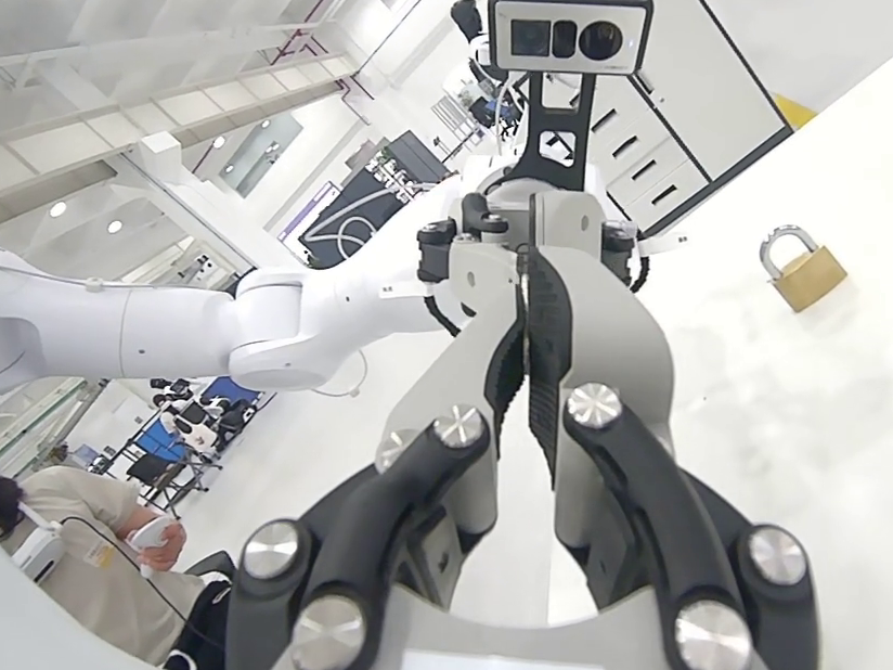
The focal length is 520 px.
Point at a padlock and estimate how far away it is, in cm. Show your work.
Position in the image: (815, 272)
Edges: (773, 283), (821, 246)
Apparent size = √((821 − 773)² + (283 − 246)²) = 61 px
Actual size ≈ 4.1 cm
Distance = focal length × actual size ÷ apparent size = 520 × 4.1 ÷ 61 = 35.0 cm
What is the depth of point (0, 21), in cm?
319.2
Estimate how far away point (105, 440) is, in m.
5.059
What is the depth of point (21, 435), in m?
4.567
